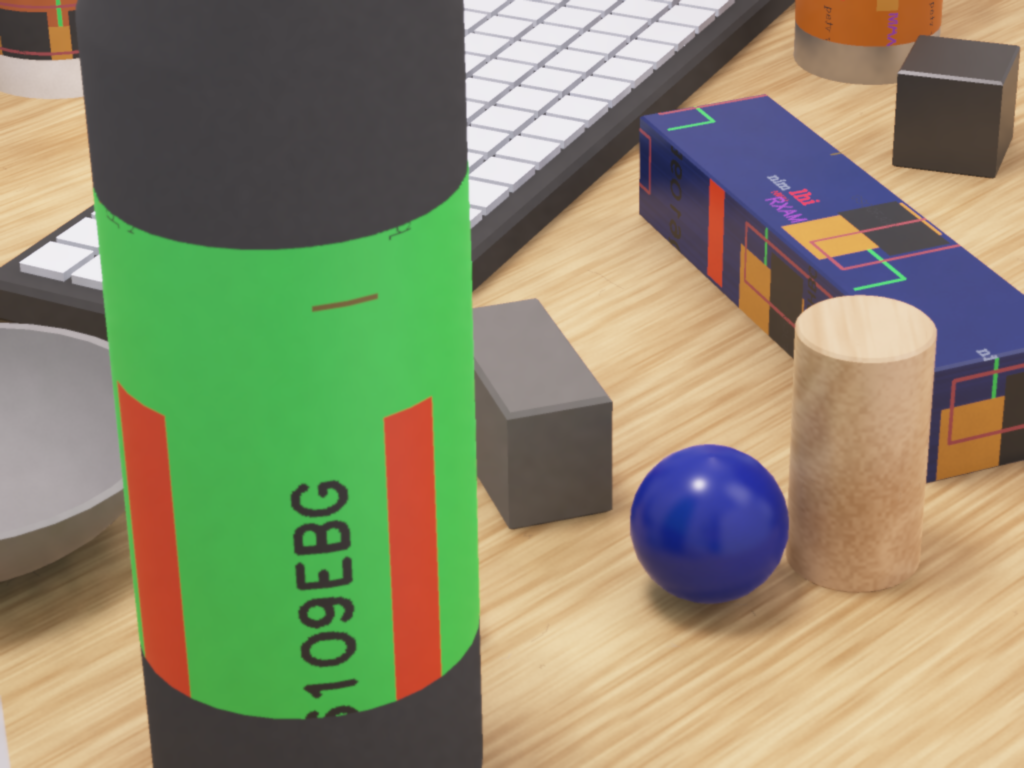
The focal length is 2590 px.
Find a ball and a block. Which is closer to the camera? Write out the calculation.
Ball: at (709, 524), depth ≈ 62.7 cm
Block: at (955, 106), depth ≈ 86.2 cm
Depths: 62.7 < 86.2
Closer: ball
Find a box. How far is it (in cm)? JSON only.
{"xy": [833, 241], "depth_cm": 75.0}
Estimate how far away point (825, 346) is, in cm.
62.7
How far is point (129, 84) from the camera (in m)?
0.48
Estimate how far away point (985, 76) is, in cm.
85.8
